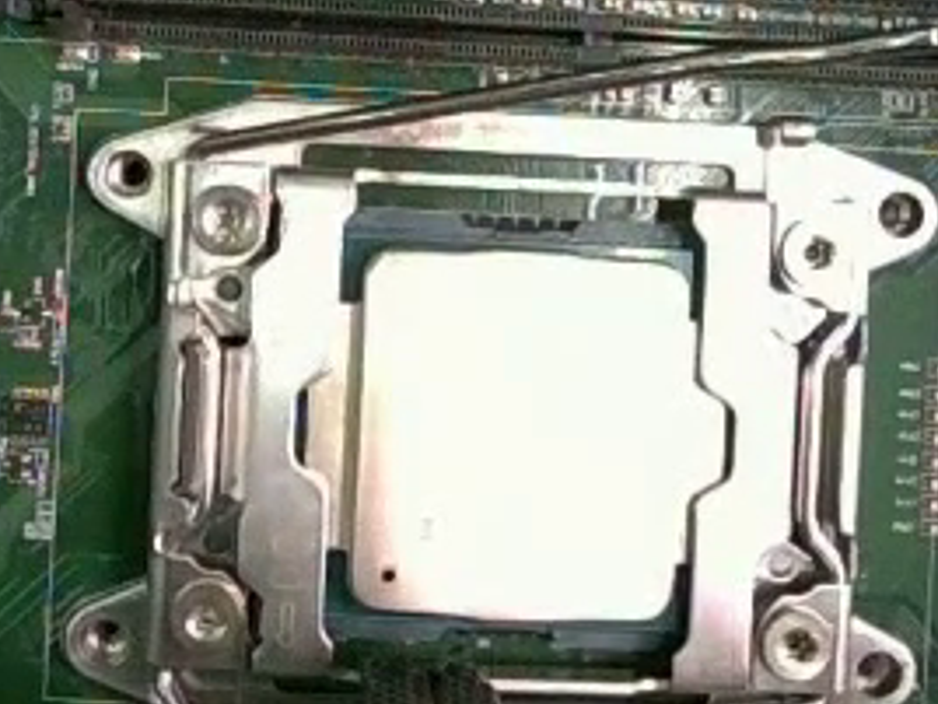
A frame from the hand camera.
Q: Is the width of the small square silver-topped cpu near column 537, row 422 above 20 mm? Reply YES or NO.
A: YES
